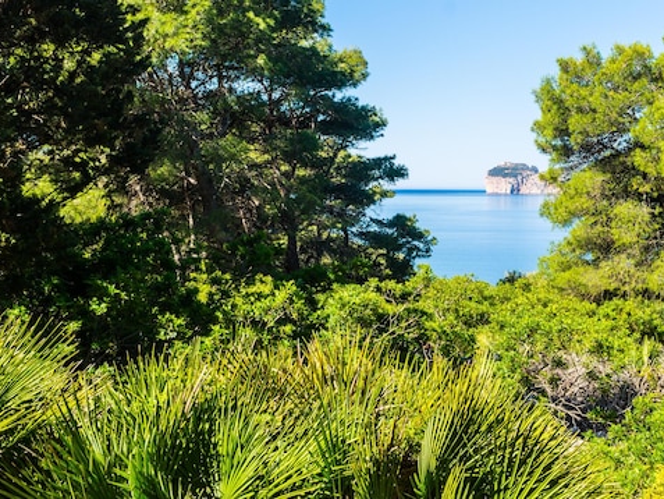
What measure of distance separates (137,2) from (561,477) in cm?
1560

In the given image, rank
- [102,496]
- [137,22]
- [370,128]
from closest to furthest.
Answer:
[102,496] < [137,22] < [370,128]

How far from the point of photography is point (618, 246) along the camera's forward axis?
16683mm

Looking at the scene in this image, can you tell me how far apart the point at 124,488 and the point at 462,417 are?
2134 millimetres

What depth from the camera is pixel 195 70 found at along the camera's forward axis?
53.4 feet

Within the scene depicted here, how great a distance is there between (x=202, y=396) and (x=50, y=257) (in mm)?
5975

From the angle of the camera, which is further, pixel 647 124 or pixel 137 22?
pixel 647 124

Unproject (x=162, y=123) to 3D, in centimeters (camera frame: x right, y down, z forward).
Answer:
(-437, -324, 1374)

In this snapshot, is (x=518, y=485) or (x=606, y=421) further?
(x=606, y=421)

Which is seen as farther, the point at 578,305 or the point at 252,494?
the point at 578,305

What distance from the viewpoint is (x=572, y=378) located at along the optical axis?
7360mm

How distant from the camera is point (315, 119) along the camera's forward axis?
833 inches

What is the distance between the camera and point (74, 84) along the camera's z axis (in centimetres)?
938

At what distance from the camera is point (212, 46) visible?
49.5 feet

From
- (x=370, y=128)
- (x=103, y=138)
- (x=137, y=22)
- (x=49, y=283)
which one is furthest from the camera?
(x=370, y=128)

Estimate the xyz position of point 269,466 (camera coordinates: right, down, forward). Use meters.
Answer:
(-0.34, 1.17, 2.87)

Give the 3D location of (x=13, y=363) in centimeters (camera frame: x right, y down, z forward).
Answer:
(-231, 82, 388)

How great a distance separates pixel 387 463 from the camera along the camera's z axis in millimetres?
3366

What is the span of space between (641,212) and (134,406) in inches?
660

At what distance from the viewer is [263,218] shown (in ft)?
61.6

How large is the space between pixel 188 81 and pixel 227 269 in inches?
303

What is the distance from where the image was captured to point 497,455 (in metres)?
3.36

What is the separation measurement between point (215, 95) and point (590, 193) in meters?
12.4
